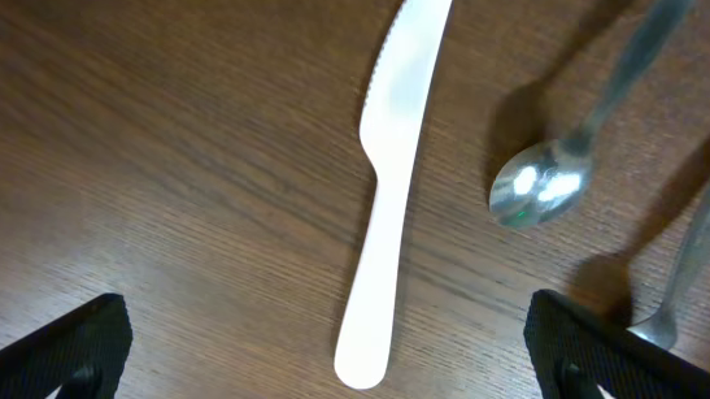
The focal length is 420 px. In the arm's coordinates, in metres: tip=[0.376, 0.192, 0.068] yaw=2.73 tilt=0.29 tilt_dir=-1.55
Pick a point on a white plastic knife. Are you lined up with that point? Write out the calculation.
White plastic knife: at (388, 178)
Going straight down, the gripper lands at: (352, 213)
Gap right in the picture ~ 0.014 m
Gap up in the picture ~ 0.015 m
Picture right, in the arm's axes = (cos(yaw), sin(yaw)) = (cos(2.73), sin(2.73)) = (-0.916, 0.400)
Picture up, in the arm's axes = (-sin(yaw), cos(yaw)) = (-0.400, -0.916)
Move = gap right * picture right + gap up * picture up = 0.014 * (-0.916, 0.400) + 0.015 * (-0.400, -0.916) = (-0.019, -0.008) m
New position = tip + move = (0.376, 0.192) + (-0.019, -0.008) = (0.357, 0.184) m
Distance to move = sqrt((-0.019)**2 + (-0.008)**2) = 0.021 m
Lined up (within 0.02 m)? 0.021 >= 0.02, so no
